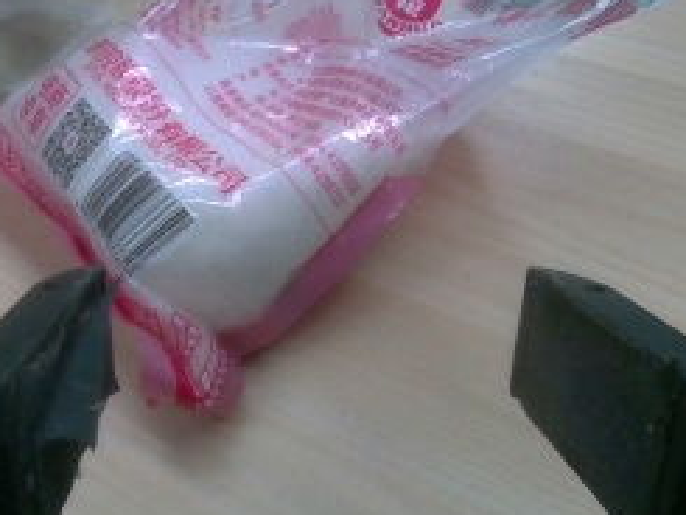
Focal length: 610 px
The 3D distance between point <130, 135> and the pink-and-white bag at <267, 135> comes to 36 mm.
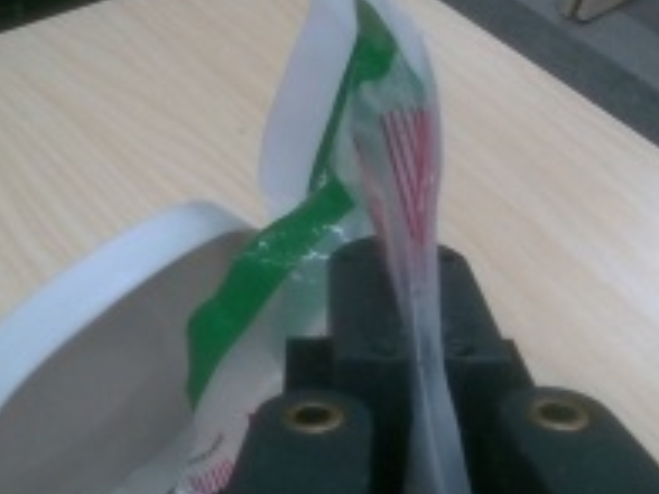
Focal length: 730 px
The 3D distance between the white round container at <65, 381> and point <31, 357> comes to 11 mm.
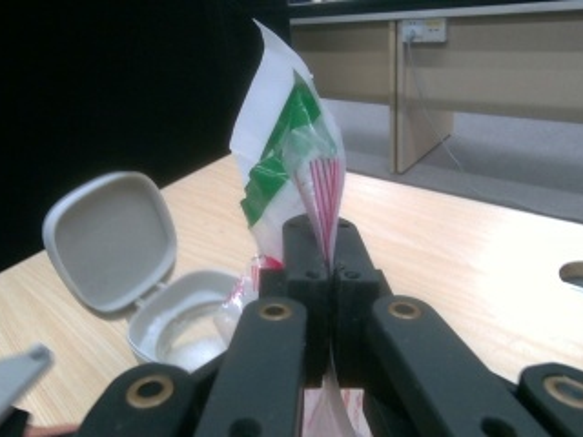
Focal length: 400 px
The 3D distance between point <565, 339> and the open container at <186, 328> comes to 281 mm.
